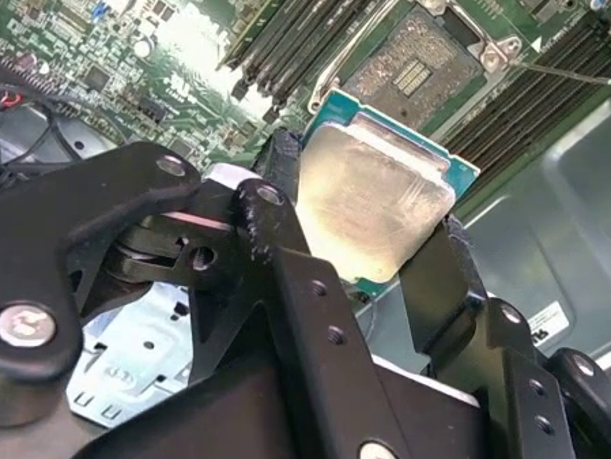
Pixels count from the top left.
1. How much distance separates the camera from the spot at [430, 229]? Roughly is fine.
15 cm
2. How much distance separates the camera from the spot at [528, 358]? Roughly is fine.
10 cm
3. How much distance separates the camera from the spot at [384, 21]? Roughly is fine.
27 cm
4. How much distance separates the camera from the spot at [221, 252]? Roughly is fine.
11 cm
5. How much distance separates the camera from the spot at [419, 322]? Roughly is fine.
14 cm
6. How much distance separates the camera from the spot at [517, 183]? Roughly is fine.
32 cm
